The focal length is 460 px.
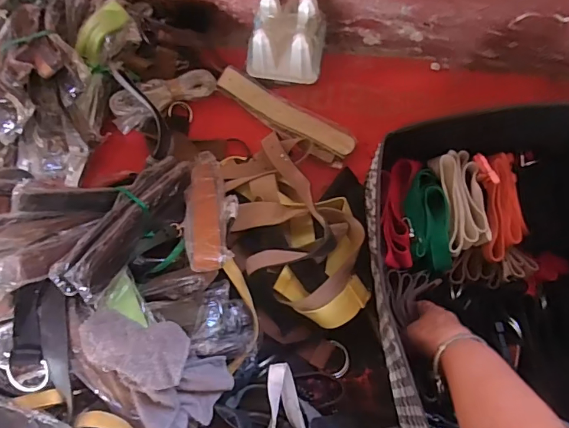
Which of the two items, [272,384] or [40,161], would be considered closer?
[272,384]

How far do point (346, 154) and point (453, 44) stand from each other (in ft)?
0.936

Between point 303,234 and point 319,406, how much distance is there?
24.1 centimetres

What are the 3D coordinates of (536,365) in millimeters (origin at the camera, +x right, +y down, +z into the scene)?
(333, 200, 602)

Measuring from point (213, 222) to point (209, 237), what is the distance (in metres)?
0.033

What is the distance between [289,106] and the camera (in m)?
0.771

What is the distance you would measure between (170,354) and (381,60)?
0.633m

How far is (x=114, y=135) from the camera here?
75.2 cm

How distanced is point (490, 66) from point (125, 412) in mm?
805

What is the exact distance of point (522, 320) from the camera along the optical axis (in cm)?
63.0

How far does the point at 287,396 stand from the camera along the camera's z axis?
57.4 cm

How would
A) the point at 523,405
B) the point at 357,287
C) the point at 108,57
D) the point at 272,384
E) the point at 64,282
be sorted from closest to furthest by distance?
1. the point at 523,405
2. the point at 64,282
3. the point at 272,384
4. the point at 357,287
5. the point at 108,57

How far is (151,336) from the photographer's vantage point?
48.7cm

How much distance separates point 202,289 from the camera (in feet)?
1.736

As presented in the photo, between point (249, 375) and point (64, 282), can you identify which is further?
point (249, 375)

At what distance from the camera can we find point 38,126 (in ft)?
2.172

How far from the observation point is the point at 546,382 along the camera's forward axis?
59.6 centimetres

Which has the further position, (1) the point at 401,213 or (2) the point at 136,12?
(2) the point at 136,12

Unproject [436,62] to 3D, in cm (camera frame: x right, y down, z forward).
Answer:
(27.7, -27.5, 83.1)

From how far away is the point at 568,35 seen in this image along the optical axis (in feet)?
2.463

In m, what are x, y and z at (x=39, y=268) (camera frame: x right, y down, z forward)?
(-0.258, 0.057, 0.480)

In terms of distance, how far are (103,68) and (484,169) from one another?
1.985 feet

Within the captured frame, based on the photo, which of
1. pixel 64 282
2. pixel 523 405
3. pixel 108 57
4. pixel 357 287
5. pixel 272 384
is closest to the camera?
pixel 523 405
